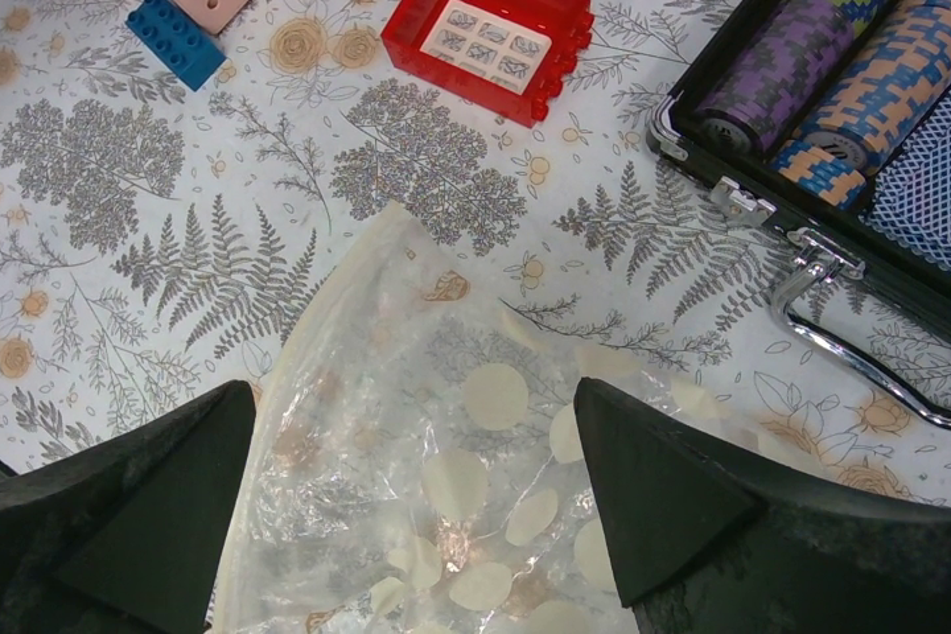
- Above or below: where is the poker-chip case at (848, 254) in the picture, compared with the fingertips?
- above
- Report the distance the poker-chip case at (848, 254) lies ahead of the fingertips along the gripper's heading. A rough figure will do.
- 104 mm
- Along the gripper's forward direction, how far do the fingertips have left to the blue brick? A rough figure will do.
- 303 mm
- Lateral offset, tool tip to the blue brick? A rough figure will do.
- left by 164 mm
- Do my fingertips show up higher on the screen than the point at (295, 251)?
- no
